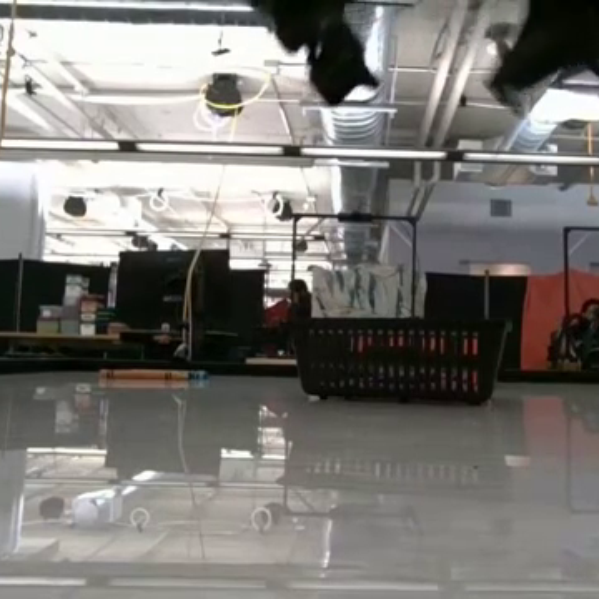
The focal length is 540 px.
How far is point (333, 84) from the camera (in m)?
0.503
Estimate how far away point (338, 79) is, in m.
0.489
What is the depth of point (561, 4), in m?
0.363
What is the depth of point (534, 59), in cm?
38.5
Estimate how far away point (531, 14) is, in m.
0.388
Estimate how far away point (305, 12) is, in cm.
44.5
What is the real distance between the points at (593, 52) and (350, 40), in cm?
18.4
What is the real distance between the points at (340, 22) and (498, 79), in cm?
13.7
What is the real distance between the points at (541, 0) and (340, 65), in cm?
18.6
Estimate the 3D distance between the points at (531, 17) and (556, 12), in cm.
1.8
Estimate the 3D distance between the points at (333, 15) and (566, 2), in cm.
18.3
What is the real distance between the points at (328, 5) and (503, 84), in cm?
16.0
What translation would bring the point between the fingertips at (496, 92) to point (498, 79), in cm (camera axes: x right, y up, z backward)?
0.0, 0.8, 0.5
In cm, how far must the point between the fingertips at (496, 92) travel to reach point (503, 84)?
1.0
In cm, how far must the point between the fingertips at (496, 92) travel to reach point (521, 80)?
2.0
